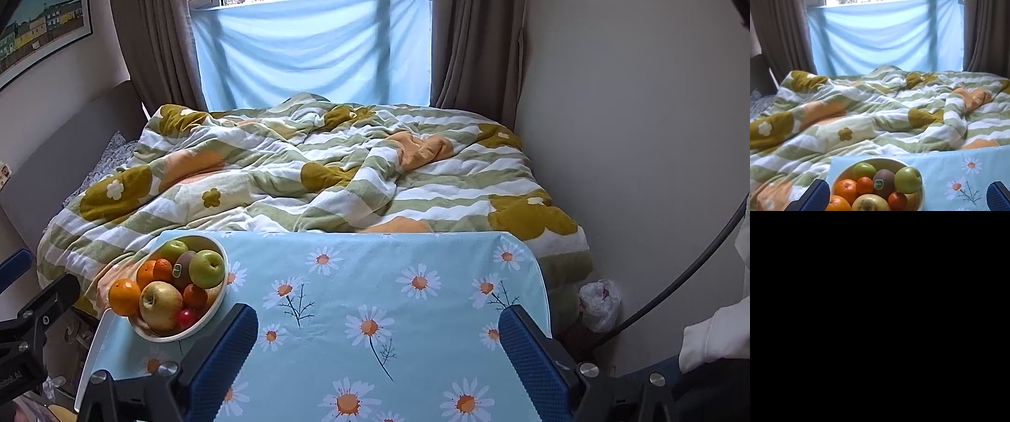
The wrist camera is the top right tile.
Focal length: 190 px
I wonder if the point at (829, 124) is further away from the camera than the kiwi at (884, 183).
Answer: Yep
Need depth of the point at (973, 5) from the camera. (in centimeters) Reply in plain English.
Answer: 113.3 centimetres, roughly.
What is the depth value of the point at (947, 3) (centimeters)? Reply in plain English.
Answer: That's 131.3 centimetres.
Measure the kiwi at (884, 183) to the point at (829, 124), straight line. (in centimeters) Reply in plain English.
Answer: Straight line: 59.7 centimetres.
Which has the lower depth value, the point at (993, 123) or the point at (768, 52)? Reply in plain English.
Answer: The point at (993, 123), it seems.
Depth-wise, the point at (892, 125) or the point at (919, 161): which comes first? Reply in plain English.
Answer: It's the point at (919, 161).
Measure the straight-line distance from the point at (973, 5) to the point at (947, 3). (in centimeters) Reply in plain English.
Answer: Roughly 24.3 centimetres.
